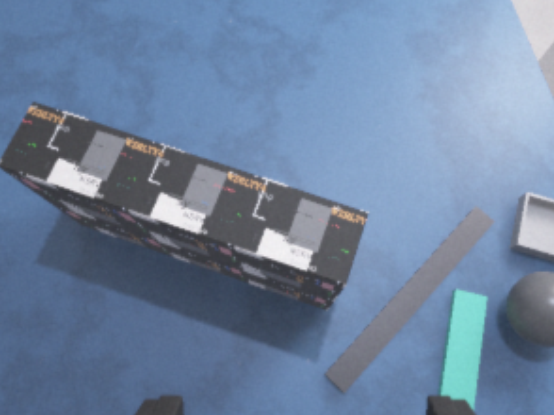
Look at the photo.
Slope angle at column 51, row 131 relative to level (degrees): 0
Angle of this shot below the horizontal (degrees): 72
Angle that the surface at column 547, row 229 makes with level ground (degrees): 0
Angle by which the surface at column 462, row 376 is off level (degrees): 0
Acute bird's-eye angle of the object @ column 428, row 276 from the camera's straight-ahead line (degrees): 48
